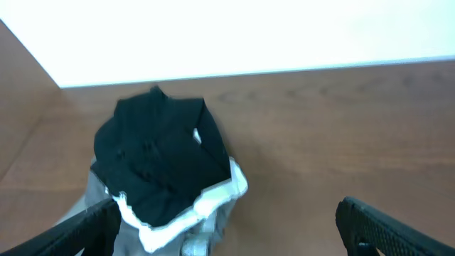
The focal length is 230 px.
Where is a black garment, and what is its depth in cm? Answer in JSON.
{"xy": [153, 164], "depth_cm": 33.6}
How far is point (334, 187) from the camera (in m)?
0.48
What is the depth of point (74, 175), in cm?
53.5
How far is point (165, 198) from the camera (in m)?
0.35
